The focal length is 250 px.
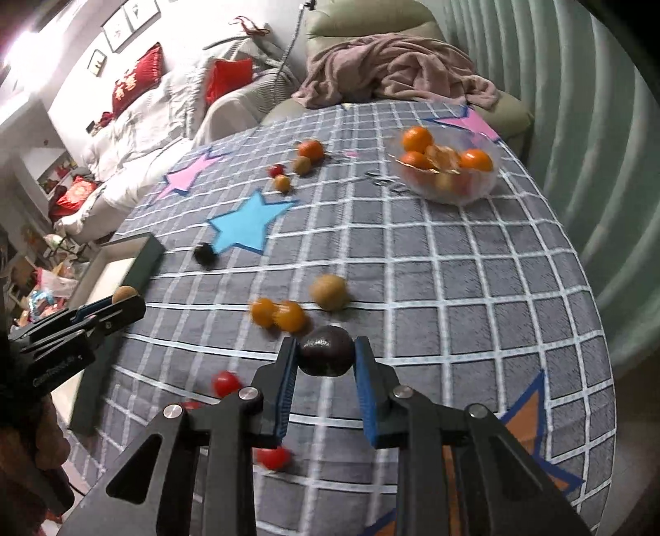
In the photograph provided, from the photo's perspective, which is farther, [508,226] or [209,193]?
[209,193]

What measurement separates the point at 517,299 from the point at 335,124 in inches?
16.98

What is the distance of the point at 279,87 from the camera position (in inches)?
38.66

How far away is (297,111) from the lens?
722 millimetres

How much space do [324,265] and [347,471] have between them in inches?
6.39

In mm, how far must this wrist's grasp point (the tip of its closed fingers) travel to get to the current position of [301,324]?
55

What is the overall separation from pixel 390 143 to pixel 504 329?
219 millimetres

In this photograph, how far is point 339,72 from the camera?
637 millimetres

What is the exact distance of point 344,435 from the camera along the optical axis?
0.137m

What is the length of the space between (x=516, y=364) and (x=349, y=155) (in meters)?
0.322

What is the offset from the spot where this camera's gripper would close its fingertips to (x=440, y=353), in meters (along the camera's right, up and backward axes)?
(0.077, -0.011, -0.023)

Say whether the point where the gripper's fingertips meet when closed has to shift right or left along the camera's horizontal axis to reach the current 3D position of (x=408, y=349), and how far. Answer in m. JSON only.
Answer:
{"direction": "right", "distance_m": 0.056}

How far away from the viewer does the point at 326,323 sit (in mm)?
186

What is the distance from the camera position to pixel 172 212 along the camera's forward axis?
377 mm

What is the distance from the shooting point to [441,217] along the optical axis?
0.724ft

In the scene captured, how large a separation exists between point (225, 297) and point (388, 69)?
35.00 inches

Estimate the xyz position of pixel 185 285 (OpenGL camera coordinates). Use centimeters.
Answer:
(-15.3, -0.4, -25.2)

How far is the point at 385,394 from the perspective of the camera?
7.4 cm

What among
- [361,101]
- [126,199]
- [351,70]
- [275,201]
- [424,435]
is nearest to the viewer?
[424,435]

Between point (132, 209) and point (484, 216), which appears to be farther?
point (132, 209)

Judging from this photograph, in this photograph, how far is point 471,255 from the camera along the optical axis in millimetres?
189

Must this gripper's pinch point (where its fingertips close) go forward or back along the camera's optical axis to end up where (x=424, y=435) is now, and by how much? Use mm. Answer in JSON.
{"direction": "back", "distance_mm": 75}

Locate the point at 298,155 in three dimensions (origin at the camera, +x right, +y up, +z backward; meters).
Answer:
(-0.035, 0.176, -0.321)

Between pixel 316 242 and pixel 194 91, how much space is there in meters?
1.218

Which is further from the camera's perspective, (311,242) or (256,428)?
(311,242)

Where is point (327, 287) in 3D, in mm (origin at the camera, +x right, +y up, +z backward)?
(3, -4, -179)

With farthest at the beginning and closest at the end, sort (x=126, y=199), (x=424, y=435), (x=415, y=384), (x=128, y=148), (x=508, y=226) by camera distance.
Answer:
(x=128, y=148) → (x=126, y=199) → (x=508, y=226) → (x=415, y=384) → (x=424, y=435)
